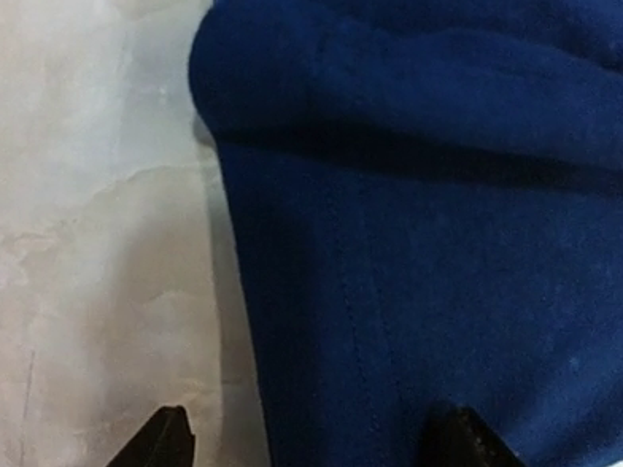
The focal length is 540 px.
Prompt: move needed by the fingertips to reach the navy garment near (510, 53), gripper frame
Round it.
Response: 4cm to the right; 6cm up; 4cm forward

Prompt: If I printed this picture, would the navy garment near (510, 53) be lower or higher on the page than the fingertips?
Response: higher

